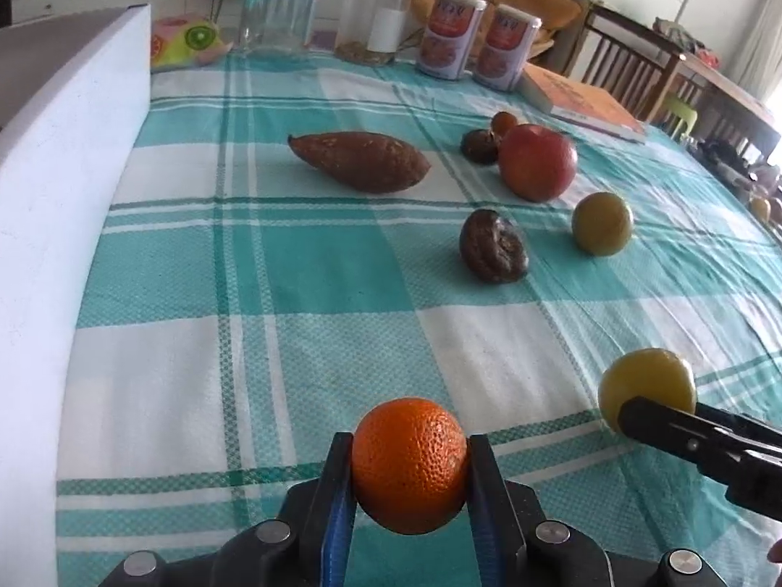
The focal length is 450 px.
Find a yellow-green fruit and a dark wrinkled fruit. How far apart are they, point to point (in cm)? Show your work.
Yellow-green fruit: at (660, 377), depth ≈ 18.5 cm
Dark wrinkled fruit: at (492, 246), depth ≈ 24.9 cm
Gap across the image ≈ 9.9 cm
Depth gap = 24.9 - 18.5 = 6.4 cm
Straight-line distance = √(gap across the image² + depth gap²) = √(9.9² + 6.4²) = 11.8 cm
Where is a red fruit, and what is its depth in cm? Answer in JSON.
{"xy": [536, 158], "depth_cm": 31.4}
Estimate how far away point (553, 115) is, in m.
0.526
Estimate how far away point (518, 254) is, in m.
0.257
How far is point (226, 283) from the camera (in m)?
0.211
